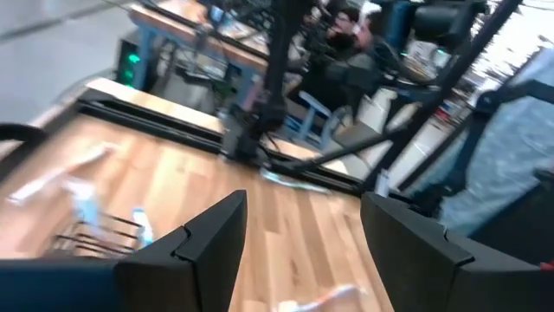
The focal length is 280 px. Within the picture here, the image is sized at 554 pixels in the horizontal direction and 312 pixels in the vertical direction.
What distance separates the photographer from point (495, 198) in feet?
6.678

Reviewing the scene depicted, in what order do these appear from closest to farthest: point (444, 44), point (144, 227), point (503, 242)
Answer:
point (444, 44)
point (144, 227)
point (503, 242)

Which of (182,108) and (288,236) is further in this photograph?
(182,108)

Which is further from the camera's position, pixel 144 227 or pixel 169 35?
pixel 169 35

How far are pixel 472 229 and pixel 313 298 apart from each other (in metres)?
2.200

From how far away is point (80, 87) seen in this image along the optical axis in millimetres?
610

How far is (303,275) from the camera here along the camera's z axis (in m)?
0.495

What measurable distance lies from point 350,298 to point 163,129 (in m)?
0.516

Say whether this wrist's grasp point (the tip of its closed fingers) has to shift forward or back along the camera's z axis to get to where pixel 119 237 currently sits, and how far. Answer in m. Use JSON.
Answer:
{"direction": "forward", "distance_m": 0.292}

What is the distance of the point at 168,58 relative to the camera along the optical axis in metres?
2.404

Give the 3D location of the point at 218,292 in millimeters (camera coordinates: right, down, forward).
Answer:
(-16, 36, 74)

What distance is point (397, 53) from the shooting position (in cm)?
43.8

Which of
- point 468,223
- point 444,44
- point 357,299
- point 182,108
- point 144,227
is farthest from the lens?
point 468,223

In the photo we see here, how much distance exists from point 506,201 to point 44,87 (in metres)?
3.267

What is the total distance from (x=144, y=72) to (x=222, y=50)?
1.534ft

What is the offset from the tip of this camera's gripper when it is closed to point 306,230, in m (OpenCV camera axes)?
(0.049, 0.133, 0.489)

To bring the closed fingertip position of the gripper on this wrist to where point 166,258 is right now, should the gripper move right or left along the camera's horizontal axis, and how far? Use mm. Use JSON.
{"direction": "left", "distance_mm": 34}

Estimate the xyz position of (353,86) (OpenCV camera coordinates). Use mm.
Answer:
(129, -125, 486)

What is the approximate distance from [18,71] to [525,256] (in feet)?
11.615

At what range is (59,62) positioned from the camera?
85.27 inches

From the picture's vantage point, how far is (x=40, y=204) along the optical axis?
0.391 metres

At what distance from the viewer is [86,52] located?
2.474 meters

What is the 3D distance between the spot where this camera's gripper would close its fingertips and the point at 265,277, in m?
0.391

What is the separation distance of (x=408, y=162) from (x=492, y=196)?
151.7cm

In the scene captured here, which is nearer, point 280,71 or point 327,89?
point 280,71

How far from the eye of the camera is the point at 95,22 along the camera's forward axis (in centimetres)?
304.3

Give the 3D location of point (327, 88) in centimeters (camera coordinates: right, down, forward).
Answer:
(34.6, -49.5, 199.4)
